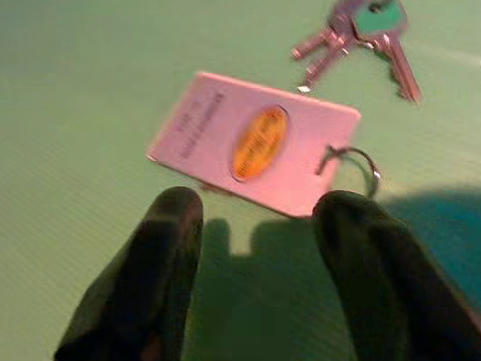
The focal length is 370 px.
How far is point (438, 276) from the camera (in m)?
0.064
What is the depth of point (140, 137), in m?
0.173
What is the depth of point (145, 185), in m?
0.162
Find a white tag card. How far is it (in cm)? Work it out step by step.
Location: (255, 139)
Edges: (231, 192), (272, 88)
Apparent size = √((272 − 231)² + (192 − 88)²) = 112 px
True size ≈ 4.7 cm
Distance from the camera = focal length × true size / apparent size = 370 × 4.7 / 112 = 15.5 cm
